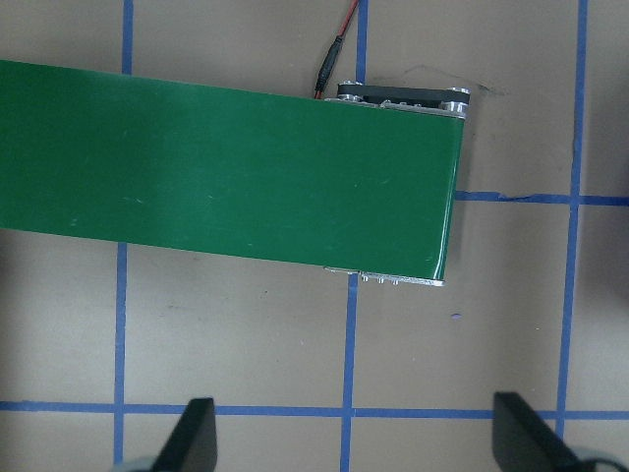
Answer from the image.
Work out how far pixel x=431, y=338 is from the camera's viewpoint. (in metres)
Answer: From the viewpoint of this photo, pixel x=431, y=338 is 0.498 meters away.
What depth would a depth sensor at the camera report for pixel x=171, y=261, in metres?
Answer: Along the camera's viewing axis, pixel x=171, y=261 is 0.482 meters out.
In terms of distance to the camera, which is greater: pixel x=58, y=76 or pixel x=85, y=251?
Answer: Between pixel x=58, y=76 and pixel x=85, y=251, the one lying at greater depth is pixel x=85, y=251.
